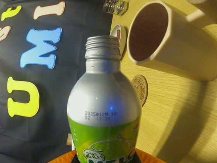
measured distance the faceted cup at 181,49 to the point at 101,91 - 0.09 meters
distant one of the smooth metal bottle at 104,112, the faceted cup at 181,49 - the faceted cup
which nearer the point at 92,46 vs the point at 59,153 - the point at 92,46
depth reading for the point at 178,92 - 0.20 meters
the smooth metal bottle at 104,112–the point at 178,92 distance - 0.18 meters
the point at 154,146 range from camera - 0.22 meters
